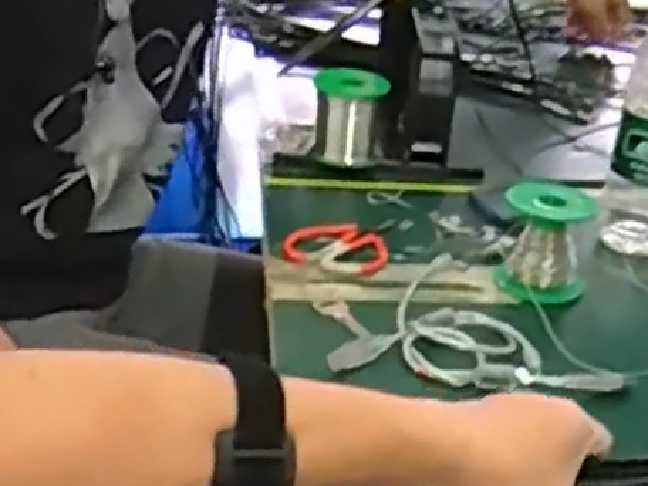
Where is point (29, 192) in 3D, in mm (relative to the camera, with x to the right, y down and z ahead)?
(-258, -44, 960)

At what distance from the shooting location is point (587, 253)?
2.901 feet

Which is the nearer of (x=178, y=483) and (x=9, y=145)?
(x=178, y=483)

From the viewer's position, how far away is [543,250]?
2.625 ft

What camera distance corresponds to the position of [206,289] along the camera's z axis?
1.195 meters

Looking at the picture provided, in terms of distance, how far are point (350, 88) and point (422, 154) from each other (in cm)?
8.9

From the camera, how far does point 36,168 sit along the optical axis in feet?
3.155

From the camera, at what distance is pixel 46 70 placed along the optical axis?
951 mm

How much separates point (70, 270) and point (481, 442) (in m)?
0.639

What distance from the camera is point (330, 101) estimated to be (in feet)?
3.175

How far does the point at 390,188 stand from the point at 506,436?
0.518m

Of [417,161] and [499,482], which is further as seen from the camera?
[417,161]

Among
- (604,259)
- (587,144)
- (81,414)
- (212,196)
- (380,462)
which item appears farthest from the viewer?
(212,196)

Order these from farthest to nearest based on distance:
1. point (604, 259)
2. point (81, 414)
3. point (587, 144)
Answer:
point (587, 144) → point (604, 259) → point (81, 414)

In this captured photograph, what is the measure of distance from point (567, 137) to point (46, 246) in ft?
1.769

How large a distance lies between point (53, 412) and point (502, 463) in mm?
200

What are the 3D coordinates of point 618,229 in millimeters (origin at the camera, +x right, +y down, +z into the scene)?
(248, -11, 891)

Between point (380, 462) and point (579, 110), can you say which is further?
point (579, 110)

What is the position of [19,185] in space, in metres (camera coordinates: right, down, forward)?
(-0.265, -0.050, 0.956)

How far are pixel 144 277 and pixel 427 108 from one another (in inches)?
14.84

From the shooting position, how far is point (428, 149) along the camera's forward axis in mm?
993

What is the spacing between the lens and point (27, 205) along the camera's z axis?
3.156ft

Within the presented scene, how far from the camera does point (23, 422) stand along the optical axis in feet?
1.178
